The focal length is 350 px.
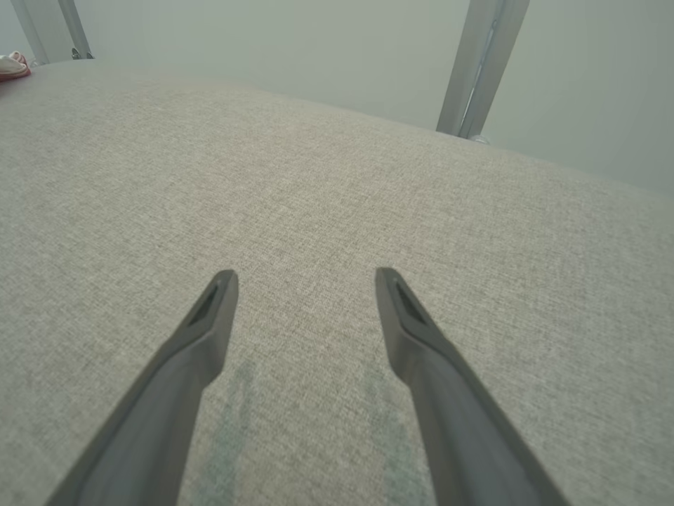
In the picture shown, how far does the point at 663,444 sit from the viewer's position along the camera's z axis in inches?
4.84

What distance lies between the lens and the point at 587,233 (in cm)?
20.0

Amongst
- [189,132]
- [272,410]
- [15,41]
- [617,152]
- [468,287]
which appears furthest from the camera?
[15,41]

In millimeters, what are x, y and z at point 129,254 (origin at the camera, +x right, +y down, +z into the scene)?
(-102, 1, 159)

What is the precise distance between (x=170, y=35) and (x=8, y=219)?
0.661 metres

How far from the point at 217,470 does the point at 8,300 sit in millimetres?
122

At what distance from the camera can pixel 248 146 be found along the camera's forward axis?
23.9cm

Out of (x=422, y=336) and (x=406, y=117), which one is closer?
(x=422, y=336)

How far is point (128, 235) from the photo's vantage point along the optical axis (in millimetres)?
167

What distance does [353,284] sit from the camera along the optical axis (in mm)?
158

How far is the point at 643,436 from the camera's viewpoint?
0.409 feet

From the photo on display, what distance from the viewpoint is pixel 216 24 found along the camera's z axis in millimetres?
602

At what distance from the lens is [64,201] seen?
0.183 meters

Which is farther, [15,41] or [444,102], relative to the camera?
[15,41]

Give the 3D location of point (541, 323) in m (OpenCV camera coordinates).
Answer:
(0.084, 0.029, 0.153)

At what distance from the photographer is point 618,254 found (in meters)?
0.189

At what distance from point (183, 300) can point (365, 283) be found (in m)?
0.081

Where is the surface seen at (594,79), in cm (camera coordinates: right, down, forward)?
(31.4, -21.3, 44.9)

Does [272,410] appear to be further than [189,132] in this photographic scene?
No

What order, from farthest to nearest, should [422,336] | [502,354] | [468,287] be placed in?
[468,287]
[502,354]
[422,336]

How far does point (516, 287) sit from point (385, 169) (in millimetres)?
108

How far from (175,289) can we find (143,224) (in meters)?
0.052

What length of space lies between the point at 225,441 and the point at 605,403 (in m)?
0.134
